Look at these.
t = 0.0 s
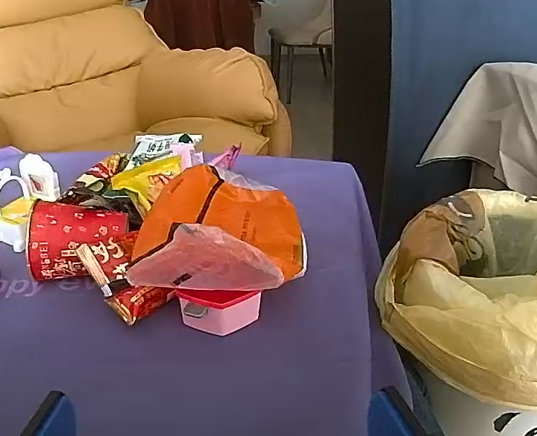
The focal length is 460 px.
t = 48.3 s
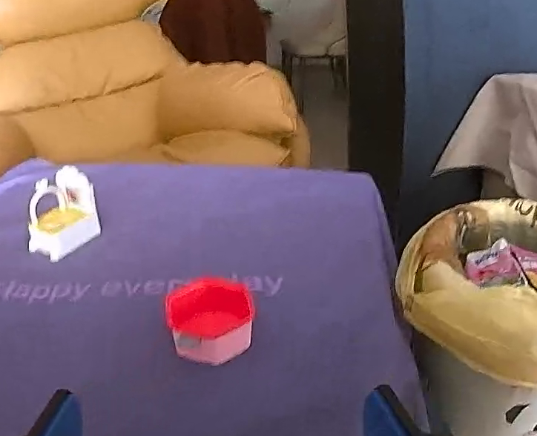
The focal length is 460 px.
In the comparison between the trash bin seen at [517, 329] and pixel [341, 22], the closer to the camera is the trash bin seen at [517, 329].
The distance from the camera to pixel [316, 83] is 373.9 cm.
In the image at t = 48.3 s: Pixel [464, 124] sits 76.8 cm from the camera.
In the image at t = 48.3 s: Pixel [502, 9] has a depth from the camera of 68.7 cm.
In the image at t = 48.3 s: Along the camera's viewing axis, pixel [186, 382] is 30.6 cm out.
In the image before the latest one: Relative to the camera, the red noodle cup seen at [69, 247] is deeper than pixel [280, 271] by 6.0 cm.
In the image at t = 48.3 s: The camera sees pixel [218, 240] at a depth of 48.5 cm.
